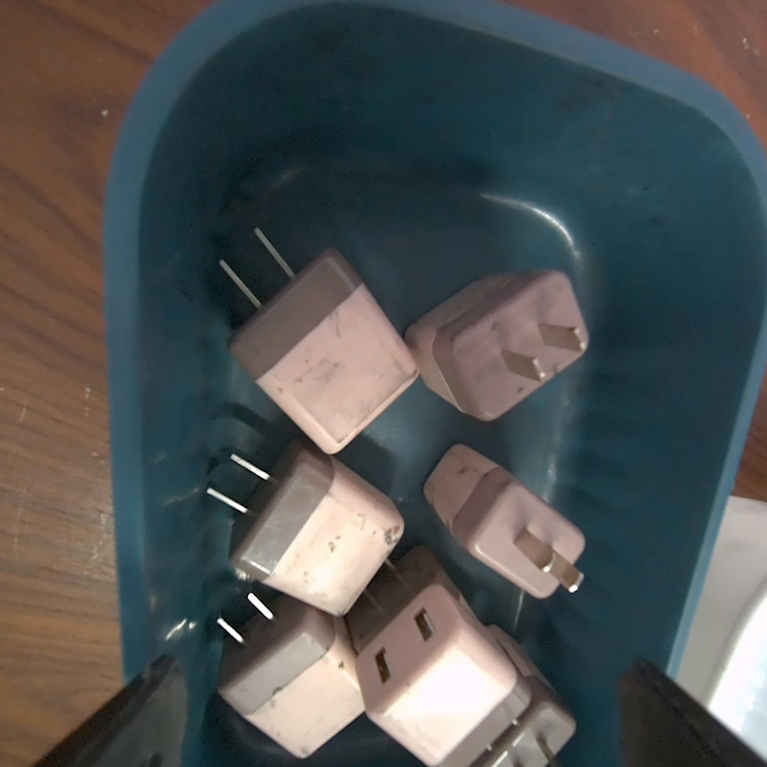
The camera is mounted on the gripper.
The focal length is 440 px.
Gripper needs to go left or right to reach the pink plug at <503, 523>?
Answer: Right.
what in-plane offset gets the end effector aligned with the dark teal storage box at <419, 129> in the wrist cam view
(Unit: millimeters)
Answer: 7 millimetres to the right, 94 millimetres up.
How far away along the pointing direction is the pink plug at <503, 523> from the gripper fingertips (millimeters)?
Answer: 41 millimetres.
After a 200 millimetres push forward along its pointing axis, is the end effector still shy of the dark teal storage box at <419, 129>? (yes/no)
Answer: No.
